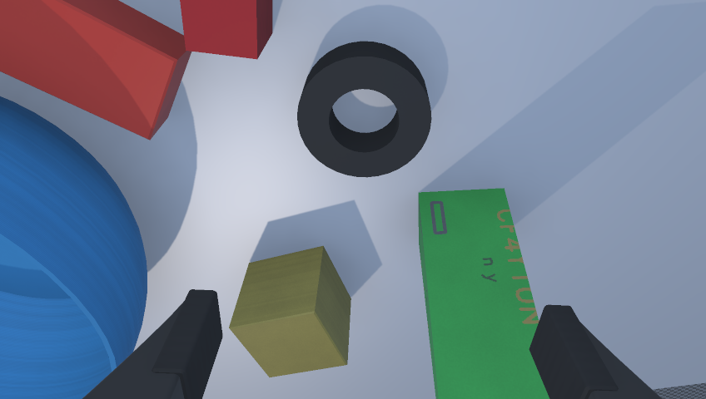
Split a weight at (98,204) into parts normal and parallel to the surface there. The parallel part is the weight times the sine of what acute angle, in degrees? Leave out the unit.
76

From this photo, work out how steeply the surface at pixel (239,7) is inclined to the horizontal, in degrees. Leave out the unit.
0

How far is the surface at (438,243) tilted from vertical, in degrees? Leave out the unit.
13

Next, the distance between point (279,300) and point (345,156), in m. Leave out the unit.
0.094

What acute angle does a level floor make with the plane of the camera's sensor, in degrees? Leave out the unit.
38

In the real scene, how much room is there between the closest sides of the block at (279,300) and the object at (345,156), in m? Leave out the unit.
0.067

